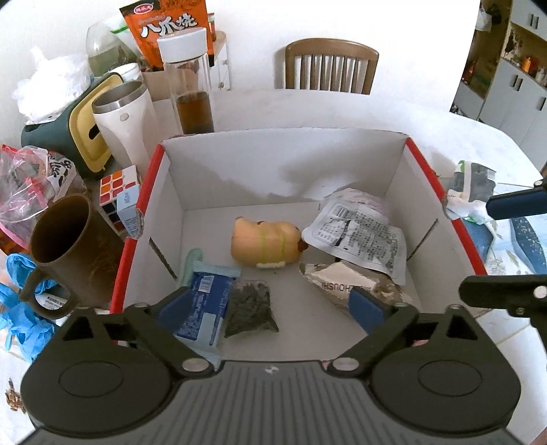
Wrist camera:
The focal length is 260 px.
- farther object (the white steel cup | the dark tea bag): The white steel cup
- camera depth of the tissue box: 28.7 cm
- the wooden chair camera range: 97.8 cm
- Euclidean distance the green-white packet at (468, 192) to the tissue box at (82, 127): 60.4 cm
- dist the blue snack packet at (205, 308) to the wooden chair at (332, 65): 116.0 cm
- the tan plush toy est. width: 4.7 cm
- the tan plush toy overall length: 7.6 cm
